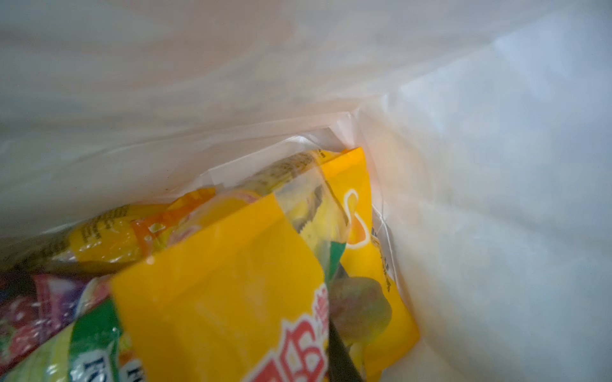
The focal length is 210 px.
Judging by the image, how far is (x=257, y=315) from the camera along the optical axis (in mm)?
62

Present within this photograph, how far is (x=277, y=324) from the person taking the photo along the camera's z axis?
0.062m

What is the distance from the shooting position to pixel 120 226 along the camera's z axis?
15.4 cm

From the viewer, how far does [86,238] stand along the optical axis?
14.7cm

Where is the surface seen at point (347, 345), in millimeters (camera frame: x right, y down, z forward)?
(32, 85, 127)

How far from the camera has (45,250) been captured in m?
0.140

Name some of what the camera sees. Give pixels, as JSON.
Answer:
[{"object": "yellow-orange mango packet", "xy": [225, 298]}]

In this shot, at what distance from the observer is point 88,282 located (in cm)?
12.6

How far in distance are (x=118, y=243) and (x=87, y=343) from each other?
0.077 m

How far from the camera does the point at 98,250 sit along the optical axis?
0.146m

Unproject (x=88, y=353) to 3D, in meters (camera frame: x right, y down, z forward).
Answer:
(-0.082, 0.060, 0.085)

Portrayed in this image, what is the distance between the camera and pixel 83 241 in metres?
0.146
